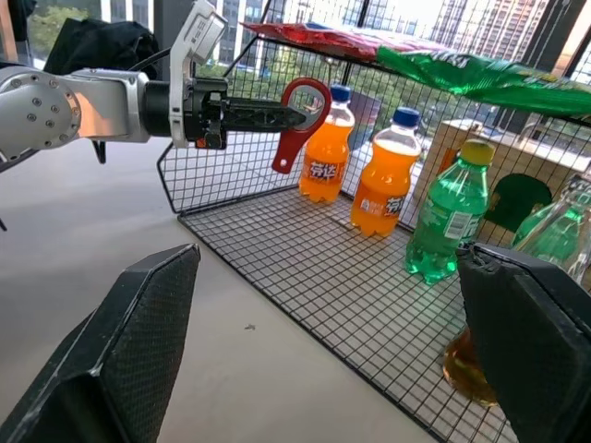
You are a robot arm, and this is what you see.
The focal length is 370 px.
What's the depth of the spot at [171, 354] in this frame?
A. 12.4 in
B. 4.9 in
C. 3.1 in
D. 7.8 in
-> C.
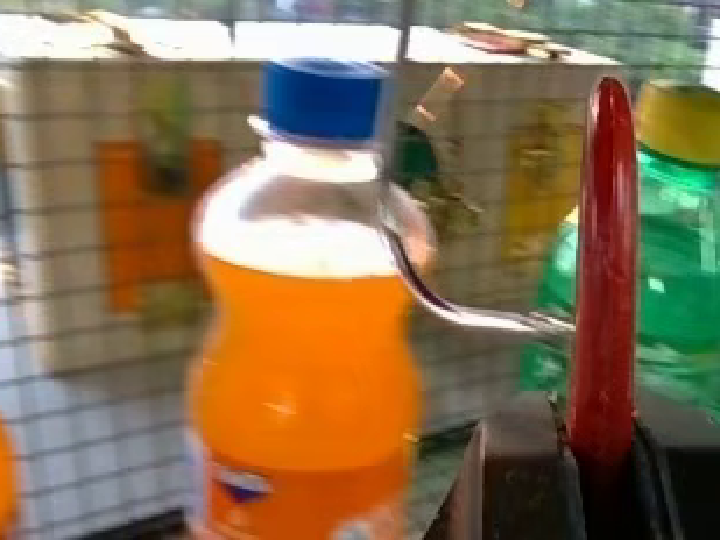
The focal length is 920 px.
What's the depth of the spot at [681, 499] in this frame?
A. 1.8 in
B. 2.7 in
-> B.
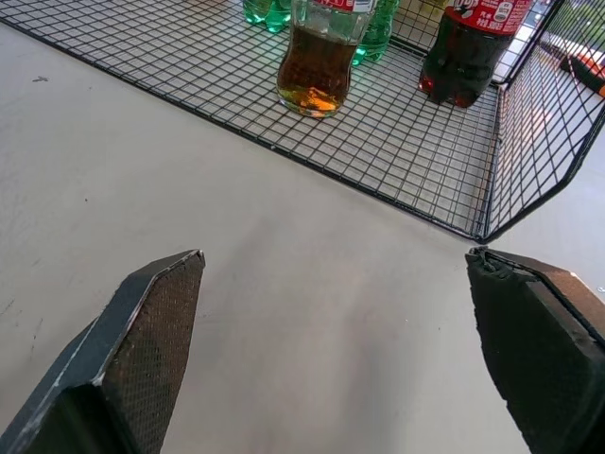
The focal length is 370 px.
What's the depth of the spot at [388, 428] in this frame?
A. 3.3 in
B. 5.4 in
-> B.
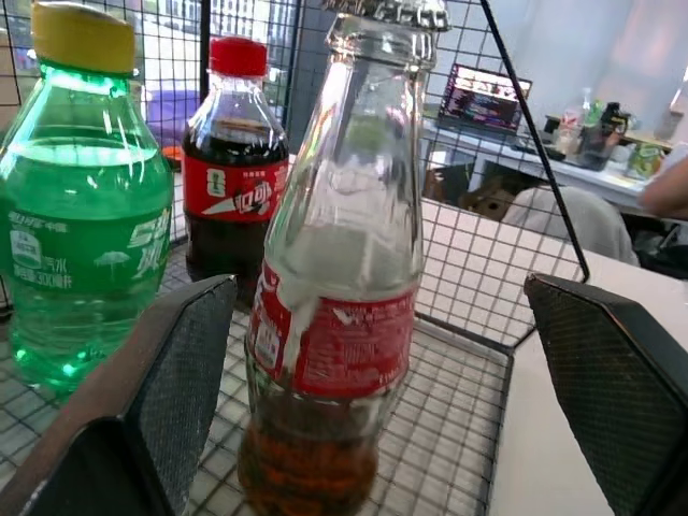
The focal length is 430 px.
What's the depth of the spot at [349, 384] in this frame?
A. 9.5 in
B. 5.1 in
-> B.
